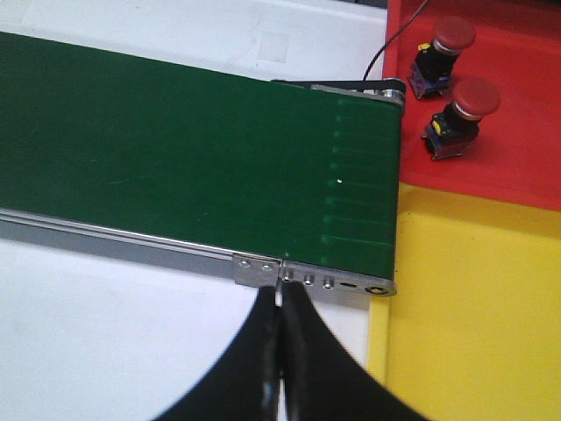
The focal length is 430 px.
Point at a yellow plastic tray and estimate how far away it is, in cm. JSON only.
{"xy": [466, 348], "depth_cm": 34.0}
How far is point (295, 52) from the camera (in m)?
0.46
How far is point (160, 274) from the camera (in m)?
0.35
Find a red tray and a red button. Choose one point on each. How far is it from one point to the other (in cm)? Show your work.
Red tray: at (513, 162), depth ~ 41.9 cm
Red button: at (454, 32), depth ~ 38.6 cm
Difference in the image plane ~ 13.2 cm
Depth difference = 41.9 - 38.6 = 3.3 cm
Straight-line distance = sqrt(difference in the image plane**2 + depth difference**2) = sqrt(13.2**2 + 3.3**2) = 13.6 cm
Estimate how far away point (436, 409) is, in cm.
32.0
